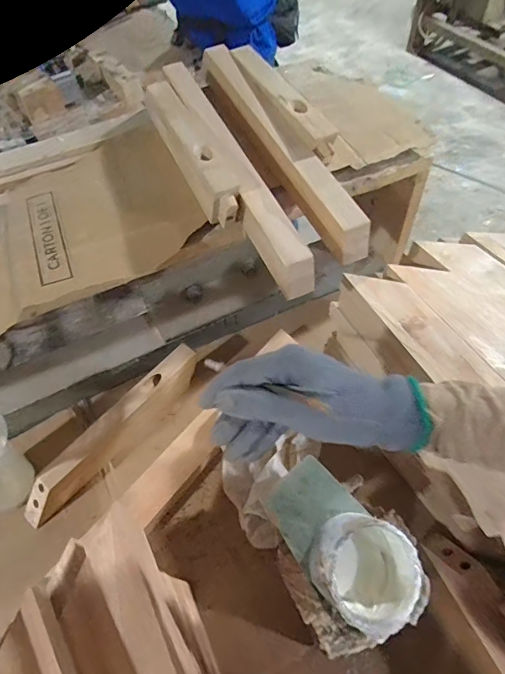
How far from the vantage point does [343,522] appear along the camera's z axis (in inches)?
15.32

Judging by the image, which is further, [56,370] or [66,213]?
[56,370]

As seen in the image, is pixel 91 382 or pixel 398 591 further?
pixel 91 382

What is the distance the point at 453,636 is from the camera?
19.51 inches

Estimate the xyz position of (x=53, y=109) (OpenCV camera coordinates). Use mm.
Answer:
(-481, -550, 1066)

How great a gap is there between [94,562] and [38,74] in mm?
1085

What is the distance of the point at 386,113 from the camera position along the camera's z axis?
24.62 inches

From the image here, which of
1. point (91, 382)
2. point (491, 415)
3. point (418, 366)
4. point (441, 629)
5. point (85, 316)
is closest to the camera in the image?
point (491, 415)

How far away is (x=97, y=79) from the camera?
1198 mm

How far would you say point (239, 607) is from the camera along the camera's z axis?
536 mm

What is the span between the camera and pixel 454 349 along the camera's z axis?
0.440 meters

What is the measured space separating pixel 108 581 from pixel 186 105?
535 millimetres

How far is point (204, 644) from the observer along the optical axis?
0.477 metres

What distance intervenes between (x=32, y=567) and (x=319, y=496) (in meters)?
0.387

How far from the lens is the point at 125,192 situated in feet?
1.805

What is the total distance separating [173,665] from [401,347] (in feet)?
1.134

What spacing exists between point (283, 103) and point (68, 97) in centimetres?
81.2

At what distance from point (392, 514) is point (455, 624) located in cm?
18.9

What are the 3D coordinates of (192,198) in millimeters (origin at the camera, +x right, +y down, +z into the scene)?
(-72, -166, 531)

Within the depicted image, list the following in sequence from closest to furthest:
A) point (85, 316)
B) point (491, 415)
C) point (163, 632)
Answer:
1. point (491, 415)
2. point (163, 632)
3. point (85, 316)

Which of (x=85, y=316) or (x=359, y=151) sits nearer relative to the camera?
(x=359, y=151)

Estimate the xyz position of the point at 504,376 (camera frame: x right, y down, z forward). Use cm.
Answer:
(24.0, 3.8, 42.1)

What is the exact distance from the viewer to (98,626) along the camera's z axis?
0.371m
